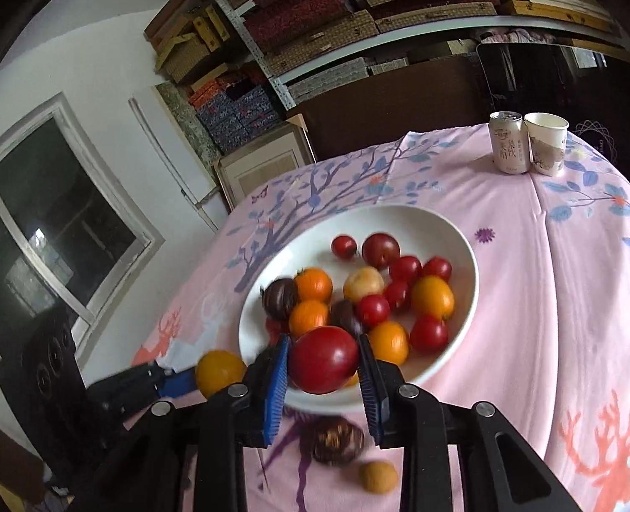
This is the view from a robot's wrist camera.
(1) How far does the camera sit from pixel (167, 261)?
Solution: 49.4 inches.
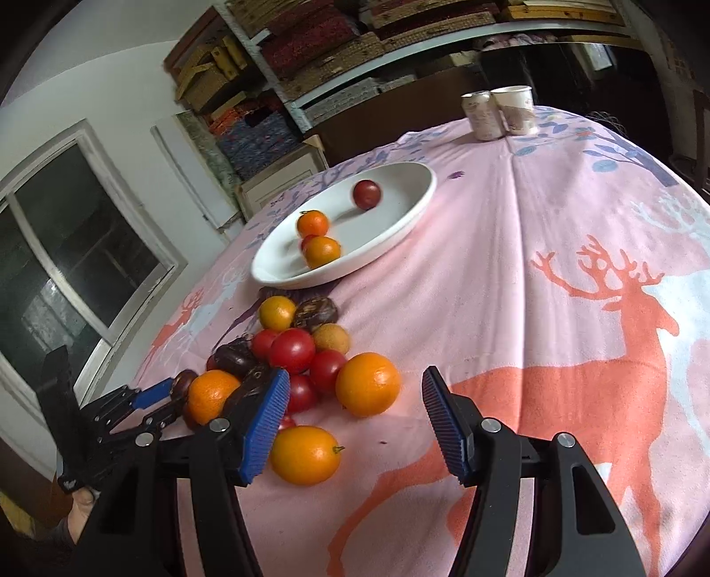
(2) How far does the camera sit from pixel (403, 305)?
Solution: 8.2 inches.
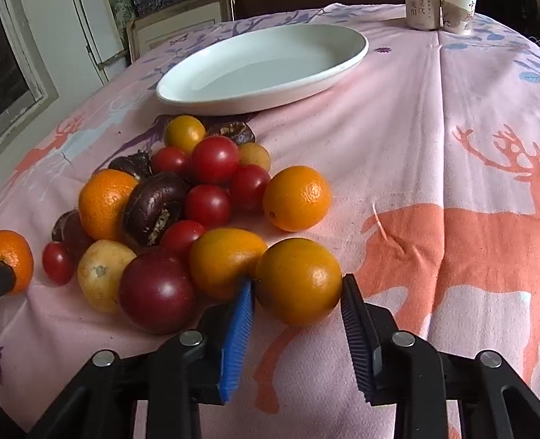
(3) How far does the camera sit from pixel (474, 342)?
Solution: 3.9 inches.
